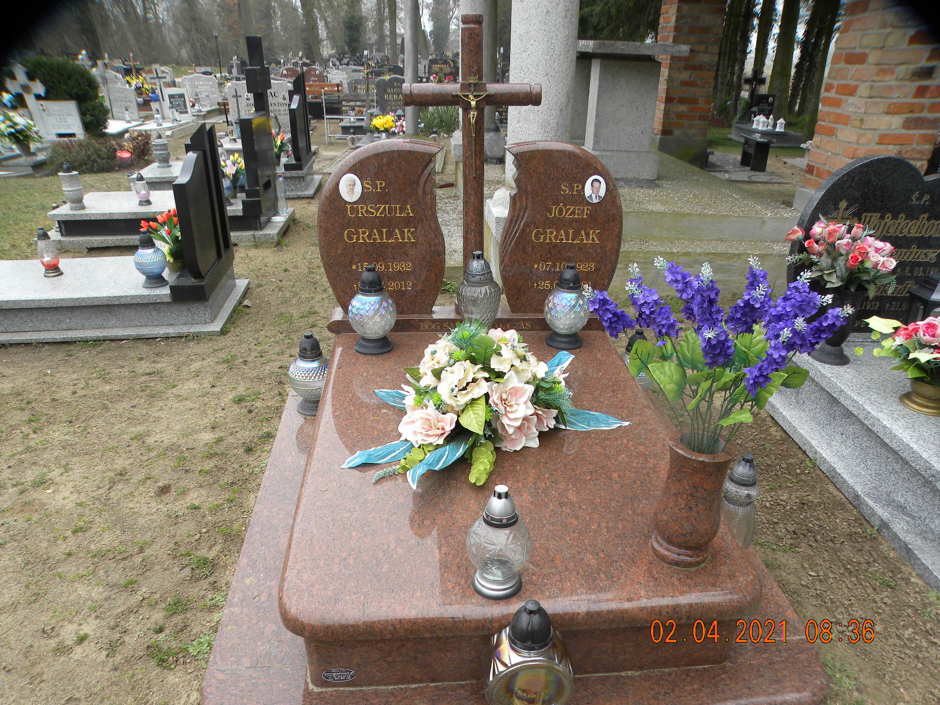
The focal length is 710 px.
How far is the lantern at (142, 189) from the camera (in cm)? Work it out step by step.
Opposite edges: (137, 171), (150, 205)
Actual size ~ 26.6 cm
Size in pixels = sqrt((150 - 137)**2 + (205 - 171)**2) = 36 px
Depth = focal length * actual size / size in pixels = 710 * 26.6 / 36 = 524.6 cm
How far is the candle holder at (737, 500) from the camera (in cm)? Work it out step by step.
Opposite edges: (749, 453), (743, 547)
Actual size ~ 25.6 cm
Size in pixels = sqrt((749 - 743)**2 + (547 - 453)**2) = 94 px
Depth = focal length * actual size / size in pixels = 710 * 25.6 / 94 = 193.4 cm
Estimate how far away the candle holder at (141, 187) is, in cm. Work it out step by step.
Opposite edges: (136, 173), (148, 205)
Actual size ~ 25.9 cm
Size in pixels = sqrt((148 - 136)**2 + (205 - 173)**2) = 34 px
Depth = focal length * actual size / size in pixels = 710 * 25.9 / 34 = 540.9 cm
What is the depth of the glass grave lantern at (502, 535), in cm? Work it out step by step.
Opposite edges: (494, 487), (511, 596)
Actual size ~ 24.0 cm
Size in pixels = sqrt((511 - 494)**2 + (596 - 487)**2) = 110 px
Depth = focal length * actual size / size in pixels = 710 * 24.0 / 110 = 154.9 cm
